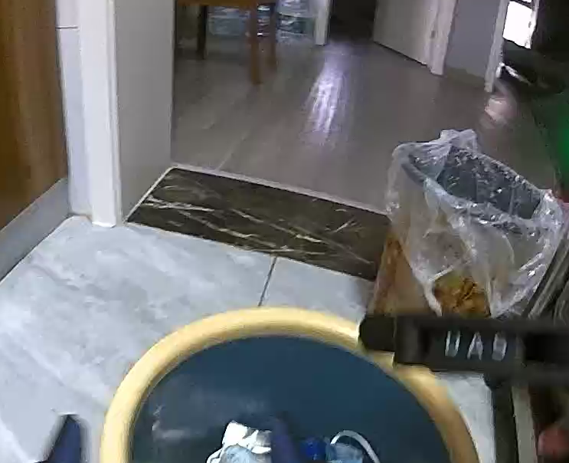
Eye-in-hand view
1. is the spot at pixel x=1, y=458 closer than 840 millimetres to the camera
Yes.
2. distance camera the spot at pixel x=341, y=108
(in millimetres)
Around 1837 millimetres.
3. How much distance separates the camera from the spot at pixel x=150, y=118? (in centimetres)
Around 94.1 centimetres.
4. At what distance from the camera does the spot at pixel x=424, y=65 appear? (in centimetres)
Around 326.0 centimetres.
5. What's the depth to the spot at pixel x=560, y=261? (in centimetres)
Around 57.4 centimetres.
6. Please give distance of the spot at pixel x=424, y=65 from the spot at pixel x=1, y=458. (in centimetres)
Around 349.2 centimetres.
